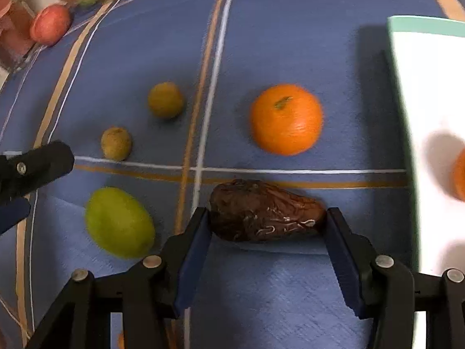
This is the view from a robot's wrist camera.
Suppose this picture is shown in a mirrored, selfie-style preview. Does the green fruit at pixel (118,223) appear on the right or left side of the wrinkled brown date at pixel (249,210)? Answer in JSON.
=> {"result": "right"}
If you guide a person sharing the camera's view toward the green fruit at pixel (118,223) by clock directions, with 12 straight ahead, is it closer to 9 o'clock or 3 o'clock? Answer in JSON.
=> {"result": "9 o'clock"}
